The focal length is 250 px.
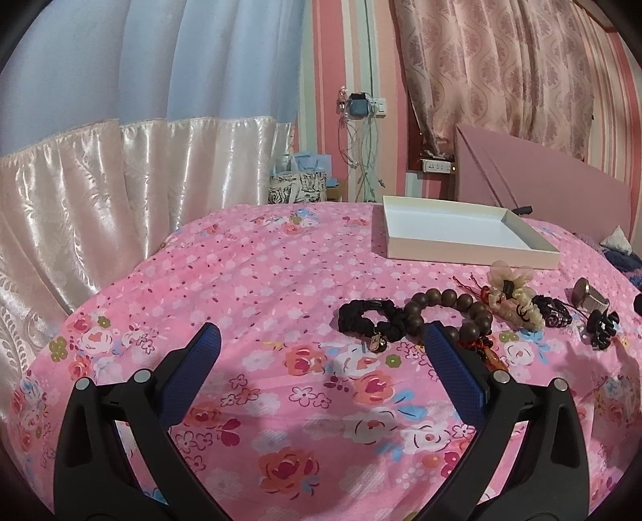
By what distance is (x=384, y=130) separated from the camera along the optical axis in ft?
3.441

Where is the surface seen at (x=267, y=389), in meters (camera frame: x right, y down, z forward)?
(-0.041, 0.101, 0.165)

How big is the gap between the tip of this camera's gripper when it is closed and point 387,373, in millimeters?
90

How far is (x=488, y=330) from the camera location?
0.181m

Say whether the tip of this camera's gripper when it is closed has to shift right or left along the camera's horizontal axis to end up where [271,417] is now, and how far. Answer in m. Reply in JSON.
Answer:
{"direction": "left", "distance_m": 0.034}

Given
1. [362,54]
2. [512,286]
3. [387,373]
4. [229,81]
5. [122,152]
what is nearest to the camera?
[387,373]

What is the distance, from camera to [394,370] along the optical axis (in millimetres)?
178

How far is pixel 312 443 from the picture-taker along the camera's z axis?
4.90 inches

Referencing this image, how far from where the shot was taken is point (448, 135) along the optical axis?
39.62 inches

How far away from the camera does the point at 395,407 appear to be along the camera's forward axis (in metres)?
0.145

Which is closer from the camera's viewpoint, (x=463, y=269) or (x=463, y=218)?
(x=463, y=269)

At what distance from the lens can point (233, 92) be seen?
1.709 feet

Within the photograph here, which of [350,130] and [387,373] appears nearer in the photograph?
[387,373]

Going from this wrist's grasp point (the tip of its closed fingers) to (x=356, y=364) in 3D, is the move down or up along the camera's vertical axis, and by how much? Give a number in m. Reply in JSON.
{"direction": "down", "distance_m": 0.053}

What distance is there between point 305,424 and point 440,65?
1338mm

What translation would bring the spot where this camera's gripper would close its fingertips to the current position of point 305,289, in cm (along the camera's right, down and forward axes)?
(-1.7, 0.4, 15.2)

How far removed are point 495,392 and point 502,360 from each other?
0.164 metres

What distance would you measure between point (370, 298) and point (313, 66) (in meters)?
1.180

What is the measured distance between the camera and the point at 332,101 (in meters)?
1.016

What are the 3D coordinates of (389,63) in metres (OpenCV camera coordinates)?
(0.321, -0.908, 0.883)

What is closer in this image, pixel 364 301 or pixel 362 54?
pixel 364 301

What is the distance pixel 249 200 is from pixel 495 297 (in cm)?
63.5

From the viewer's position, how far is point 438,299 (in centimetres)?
24.5

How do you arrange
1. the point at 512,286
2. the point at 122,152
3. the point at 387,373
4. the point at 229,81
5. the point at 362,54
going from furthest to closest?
the point at 362,54 > the point at 229,81 > the point at 122,152 > the point at 512,286 > the point at 387,373

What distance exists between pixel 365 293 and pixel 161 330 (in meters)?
0.218

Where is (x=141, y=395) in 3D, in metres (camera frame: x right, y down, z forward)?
(-0.054, 0.042, 0.051)

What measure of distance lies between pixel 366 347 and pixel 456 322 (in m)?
0.102
